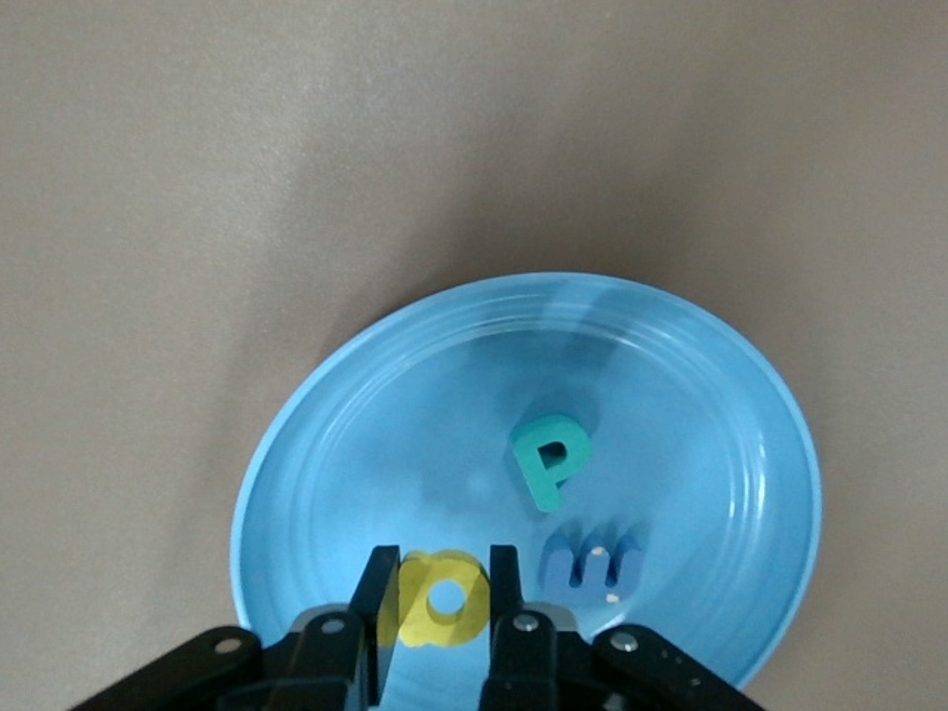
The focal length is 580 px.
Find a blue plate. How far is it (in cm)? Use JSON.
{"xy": [387, 451], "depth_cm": 19.1}
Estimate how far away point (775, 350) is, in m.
0.206
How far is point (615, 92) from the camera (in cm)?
17.6
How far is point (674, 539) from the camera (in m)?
0.210
